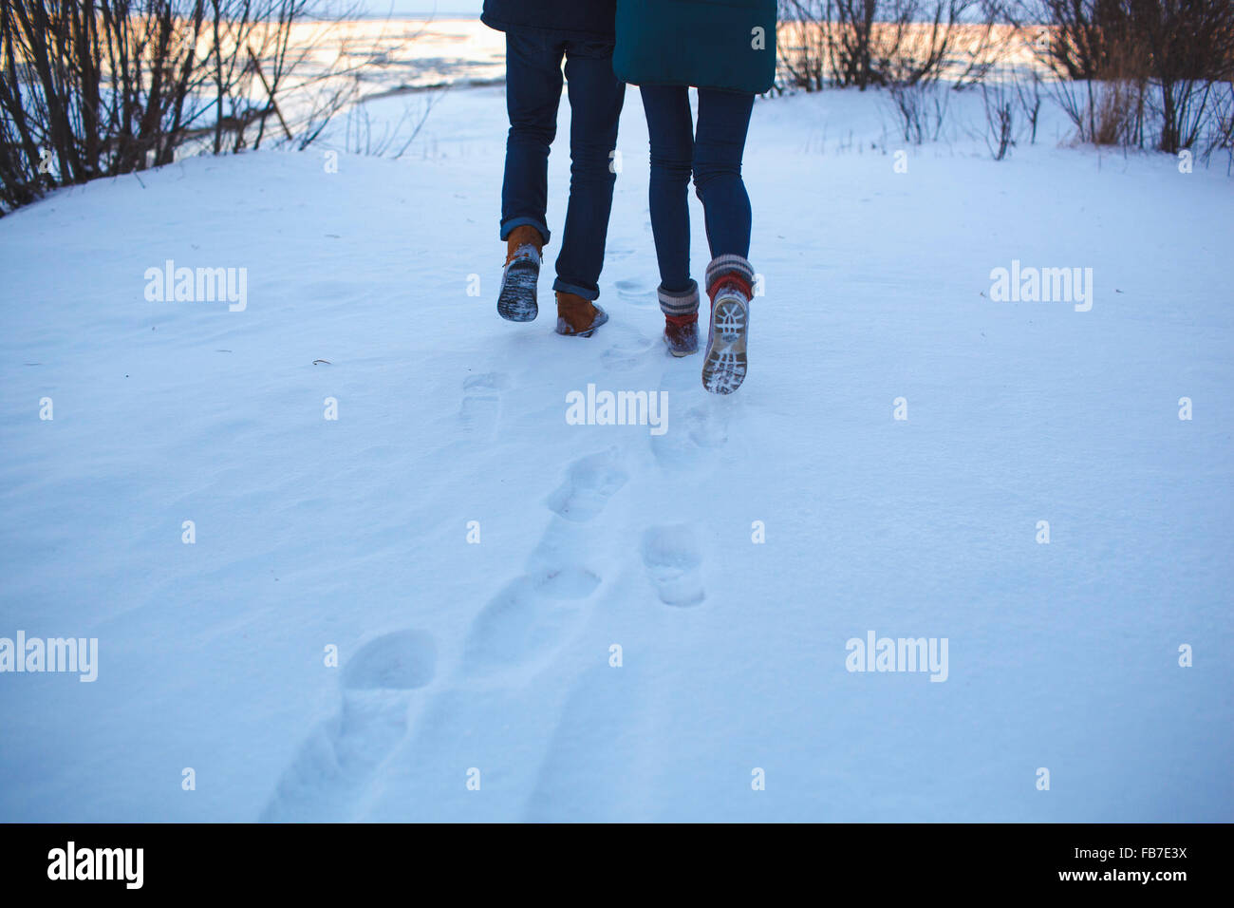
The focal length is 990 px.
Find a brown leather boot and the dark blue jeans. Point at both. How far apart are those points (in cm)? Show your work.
Brown leather boot: at (521, 274), depth ≈ 227.0 cm
Dark blue jeans: at (585, 147), depth ≈ 231.9 cm
Difference across the image ≈ 33.9 cm
Depth difference = 231.9 - 227.0 = 4.9 cm
Distance = sqrt(difference across the image^2 + depth difference^2) = sqrt(33.9^2 + 4.9^2) = 34.3 cm
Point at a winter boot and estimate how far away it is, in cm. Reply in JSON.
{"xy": [727, 323], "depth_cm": 203.7}
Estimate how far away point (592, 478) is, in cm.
192.8
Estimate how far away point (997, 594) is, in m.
1.635
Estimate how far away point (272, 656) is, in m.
1.530
